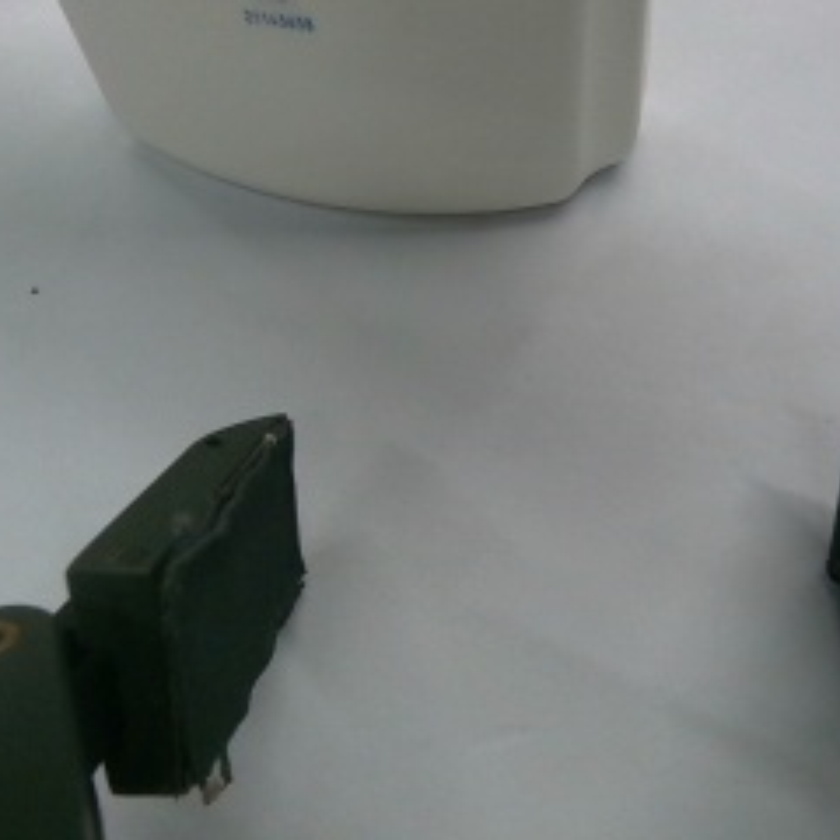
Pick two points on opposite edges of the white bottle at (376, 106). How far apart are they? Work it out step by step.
True size: about 9.3 cm
Opposite edges: (113, 106), (638, 106)
Apparent size = 638 - 113 = 525 px
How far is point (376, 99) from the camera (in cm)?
11.6
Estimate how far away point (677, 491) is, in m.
0.110
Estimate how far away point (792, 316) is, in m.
0.125
